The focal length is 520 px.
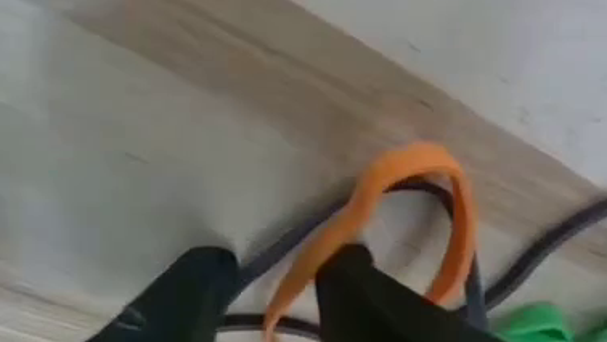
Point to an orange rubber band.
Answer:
(410,241)

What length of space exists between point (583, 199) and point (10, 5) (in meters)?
0.098

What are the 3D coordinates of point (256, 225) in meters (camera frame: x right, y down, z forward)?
(-0.009, 0.010, 0.094)

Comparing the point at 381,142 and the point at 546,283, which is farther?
the point at 546,283

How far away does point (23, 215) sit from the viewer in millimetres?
84

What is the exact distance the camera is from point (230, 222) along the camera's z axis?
9.2cm

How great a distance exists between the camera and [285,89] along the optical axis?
0.260 feet

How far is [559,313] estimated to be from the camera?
0.115m

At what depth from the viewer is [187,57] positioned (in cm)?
7.4

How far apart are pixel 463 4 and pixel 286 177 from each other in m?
0.037

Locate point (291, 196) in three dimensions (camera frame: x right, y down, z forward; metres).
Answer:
(-0.002, 0.004, 0.092)

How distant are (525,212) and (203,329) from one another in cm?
6.1

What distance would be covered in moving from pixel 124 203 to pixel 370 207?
42 mm

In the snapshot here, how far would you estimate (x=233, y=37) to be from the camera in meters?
0.074

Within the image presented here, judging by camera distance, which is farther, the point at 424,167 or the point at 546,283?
the point at 546,283

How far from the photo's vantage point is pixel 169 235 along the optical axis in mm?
92

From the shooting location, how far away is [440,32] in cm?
7.9
